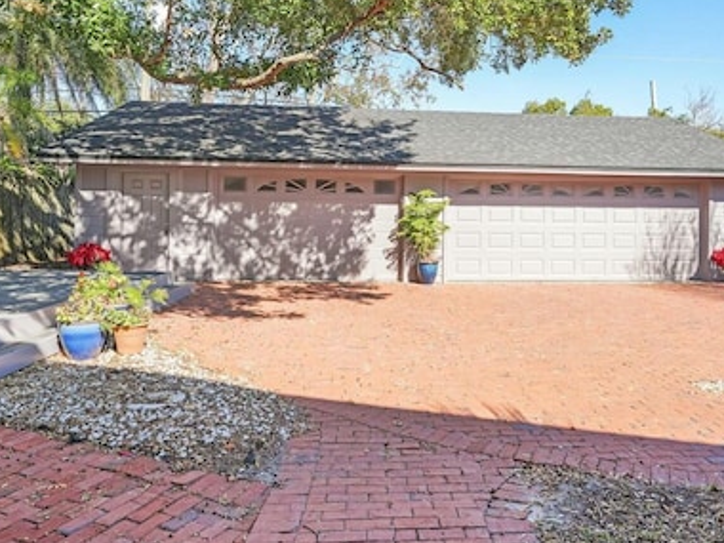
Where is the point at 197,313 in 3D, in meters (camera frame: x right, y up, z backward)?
(-2.28, -0.56, -9.15)

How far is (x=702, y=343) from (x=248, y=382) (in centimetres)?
525

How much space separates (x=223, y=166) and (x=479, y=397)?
8.37 m

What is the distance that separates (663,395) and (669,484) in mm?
1965

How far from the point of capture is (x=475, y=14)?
24.8 feet

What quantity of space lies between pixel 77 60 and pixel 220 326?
40.2 ft

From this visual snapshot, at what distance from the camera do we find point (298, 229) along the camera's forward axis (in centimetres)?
1263

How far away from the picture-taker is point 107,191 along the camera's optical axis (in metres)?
12.2

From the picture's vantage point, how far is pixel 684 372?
238 inches

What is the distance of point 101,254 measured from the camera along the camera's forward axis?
767 cm

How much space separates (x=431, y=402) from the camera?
524 cm

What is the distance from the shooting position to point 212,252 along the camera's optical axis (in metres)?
12.5

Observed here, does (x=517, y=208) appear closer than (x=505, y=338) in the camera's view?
No

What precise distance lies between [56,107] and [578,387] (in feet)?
62.2

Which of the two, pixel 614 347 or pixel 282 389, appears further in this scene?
pixel 614 347

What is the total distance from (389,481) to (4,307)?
5362 millimetres

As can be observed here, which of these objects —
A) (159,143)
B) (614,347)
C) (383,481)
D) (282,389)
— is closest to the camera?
(383,481)

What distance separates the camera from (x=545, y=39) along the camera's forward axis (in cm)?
911

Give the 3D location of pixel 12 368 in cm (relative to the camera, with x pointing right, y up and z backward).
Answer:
(-298, -81, -579)

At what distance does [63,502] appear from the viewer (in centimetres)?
349

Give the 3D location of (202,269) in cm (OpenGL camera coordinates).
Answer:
(-304, 8, -1254)

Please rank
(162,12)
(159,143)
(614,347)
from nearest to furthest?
1. (614,347)
2. (162,12)
3. (159,143)

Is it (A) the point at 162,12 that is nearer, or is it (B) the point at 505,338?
(B) the point at 505,338
